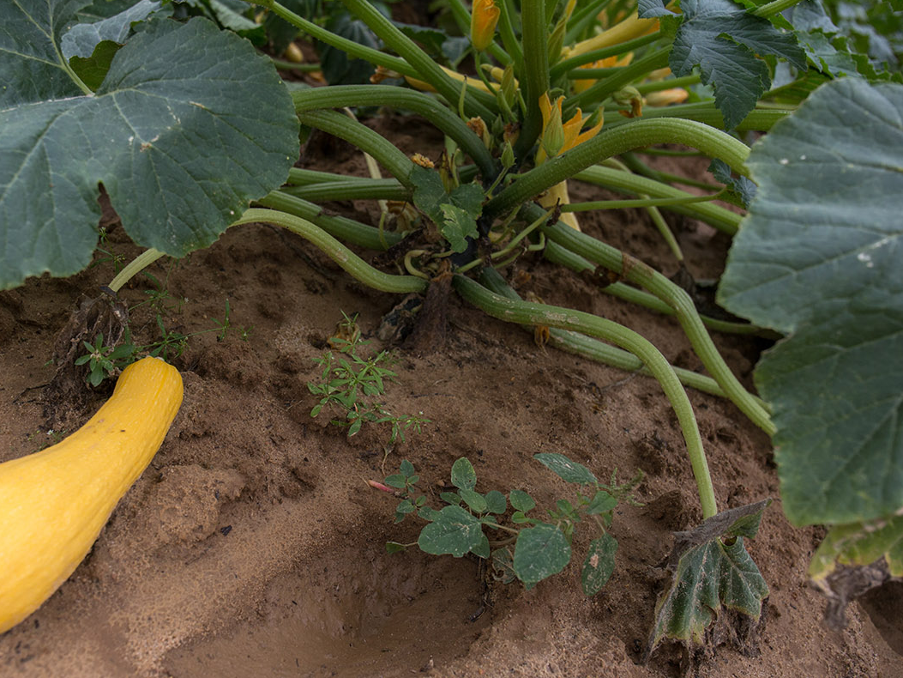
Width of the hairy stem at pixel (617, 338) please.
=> 1.6 centimeters
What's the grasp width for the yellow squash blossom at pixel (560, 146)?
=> 4.7 centimeters
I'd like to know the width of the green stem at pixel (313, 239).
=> 1.5 centimeters
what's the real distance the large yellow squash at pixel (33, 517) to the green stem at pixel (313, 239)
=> 31.0 centimeters
